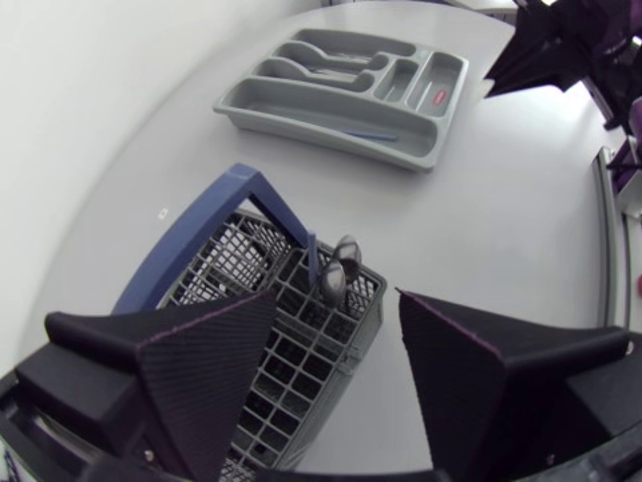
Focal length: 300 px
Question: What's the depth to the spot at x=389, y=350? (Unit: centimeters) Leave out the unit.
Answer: 28.5

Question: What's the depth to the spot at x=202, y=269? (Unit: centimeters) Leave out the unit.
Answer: 23.2

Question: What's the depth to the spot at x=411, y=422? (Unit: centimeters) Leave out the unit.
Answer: 24.8

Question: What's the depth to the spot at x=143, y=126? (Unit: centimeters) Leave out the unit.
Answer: 57.9

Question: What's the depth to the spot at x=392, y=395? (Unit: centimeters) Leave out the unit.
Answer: 26.4

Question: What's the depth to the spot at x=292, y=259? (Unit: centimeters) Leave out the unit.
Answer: 21.8

